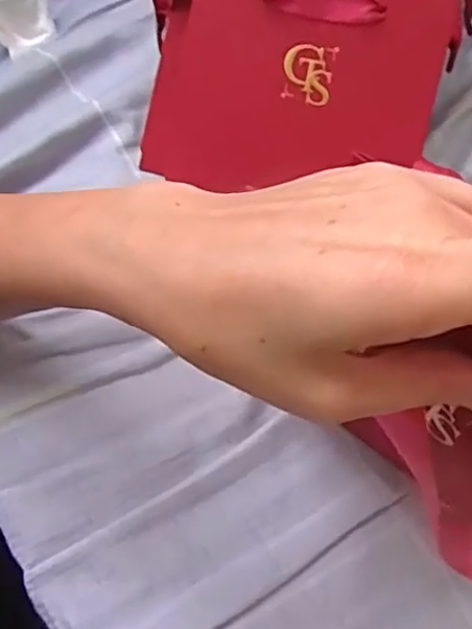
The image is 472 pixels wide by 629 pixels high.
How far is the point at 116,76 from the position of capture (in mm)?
413

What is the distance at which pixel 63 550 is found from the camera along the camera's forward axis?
0.277 meters

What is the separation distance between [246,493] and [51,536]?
0.287 feet

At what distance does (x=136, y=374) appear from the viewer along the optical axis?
1.038ft

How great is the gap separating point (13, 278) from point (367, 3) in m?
0.231

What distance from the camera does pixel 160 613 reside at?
266mm

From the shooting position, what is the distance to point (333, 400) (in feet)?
0.549

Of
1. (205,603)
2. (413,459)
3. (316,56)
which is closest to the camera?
(413,459)

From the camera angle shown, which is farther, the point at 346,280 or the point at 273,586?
the point at 273,586

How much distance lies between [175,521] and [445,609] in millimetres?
120

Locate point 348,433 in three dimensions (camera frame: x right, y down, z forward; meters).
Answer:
(0.054, 0.057, 0.304)

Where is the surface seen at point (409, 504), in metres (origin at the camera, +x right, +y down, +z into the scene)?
(0.080, 0.086, 0.291)

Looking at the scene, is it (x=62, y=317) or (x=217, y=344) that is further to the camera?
(x=62, y=317)

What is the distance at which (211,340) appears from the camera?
164 mm

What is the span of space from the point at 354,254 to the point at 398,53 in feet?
0.737

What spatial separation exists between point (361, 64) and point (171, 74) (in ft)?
0.401

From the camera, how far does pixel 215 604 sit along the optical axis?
0.882 feet

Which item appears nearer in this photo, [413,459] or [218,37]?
[413,459]

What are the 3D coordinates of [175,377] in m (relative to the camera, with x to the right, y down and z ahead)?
(-0.030, 0.031, 0.315)

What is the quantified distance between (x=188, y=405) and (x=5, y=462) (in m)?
0.089

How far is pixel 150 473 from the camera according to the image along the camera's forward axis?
0.960ft

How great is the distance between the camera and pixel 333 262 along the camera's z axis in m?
0.148

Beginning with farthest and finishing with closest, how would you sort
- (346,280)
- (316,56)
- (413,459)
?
(316,56), (413,459), (346,280)
